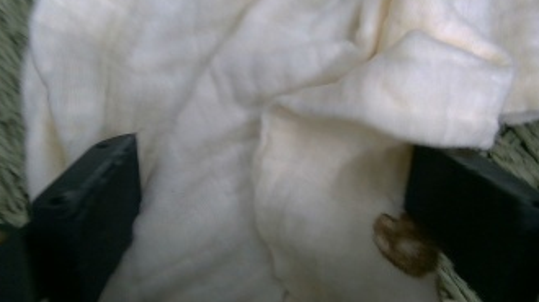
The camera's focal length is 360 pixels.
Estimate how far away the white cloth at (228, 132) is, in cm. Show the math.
True size ~ 12.0 cm
Edge pixels: (26, 132), (495, 132)
Size in pixels = 495 - 26 = 469 px
Depth = focal length * true size / size in pixels = 360 * 12.0 / 469 = 9.2 cm
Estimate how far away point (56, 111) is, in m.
0.098
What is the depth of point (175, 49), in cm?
9.8
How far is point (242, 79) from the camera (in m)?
0.093
